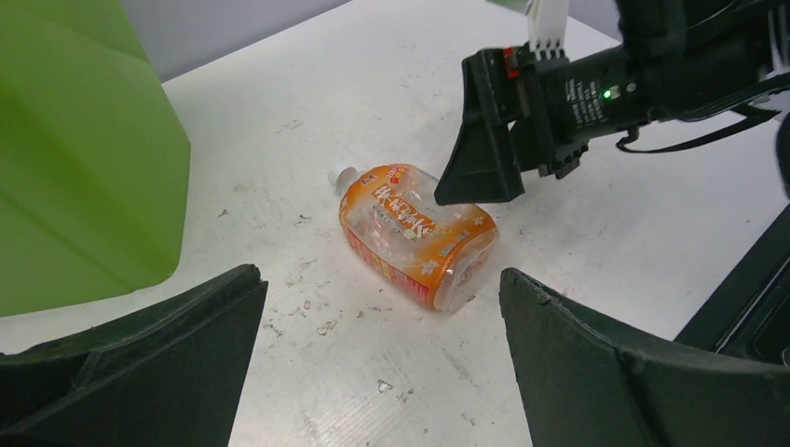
1. Find: distance between gripper tips and the green bin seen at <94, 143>.
Options: 60 centimetres | 6 centimetres | 28 centimetres | 13 centimetres
28 centimetres
2. Left or right: where is the bottle seen at <423, 241> relative to the jaws?
Options: right | left
right
3. How far past the fingertips, in the pointing direction, is the bottle seen at <423, 241>?
Options: 25 centimetres | 14 centimetres
14 centimetres
